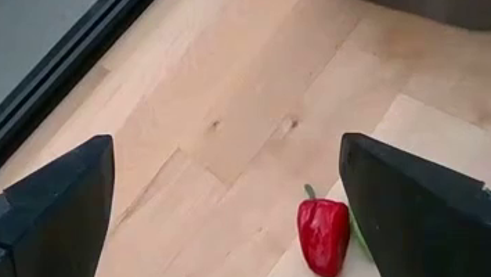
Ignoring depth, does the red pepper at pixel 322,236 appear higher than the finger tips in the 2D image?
no
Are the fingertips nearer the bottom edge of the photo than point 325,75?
yes
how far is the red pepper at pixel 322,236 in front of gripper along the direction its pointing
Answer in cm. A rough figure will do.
8 centimeters
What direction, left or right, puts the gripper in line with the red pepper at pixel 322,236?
right
